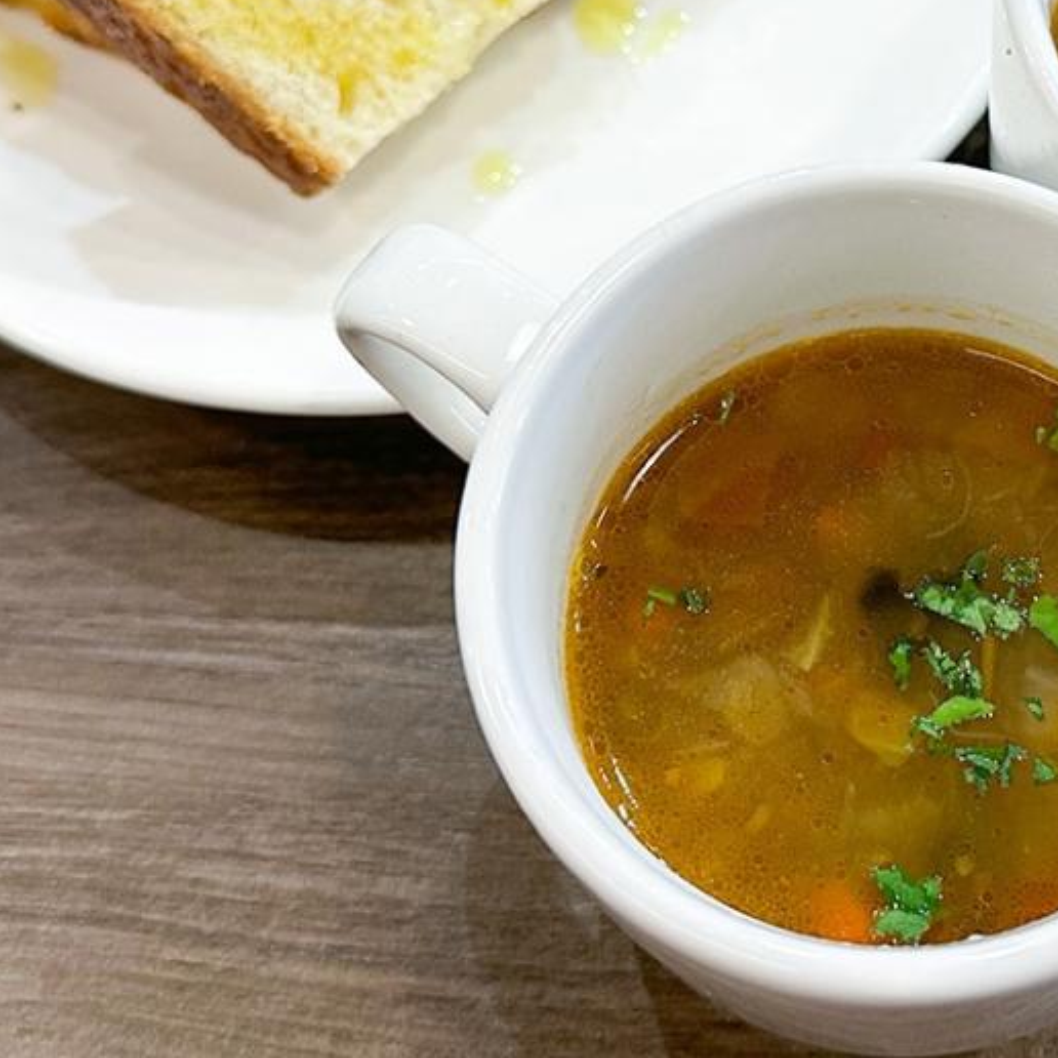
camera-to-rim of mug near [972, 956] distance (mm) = 242
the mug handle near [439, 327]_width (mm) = 22
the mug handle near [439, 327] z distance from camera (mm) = 279
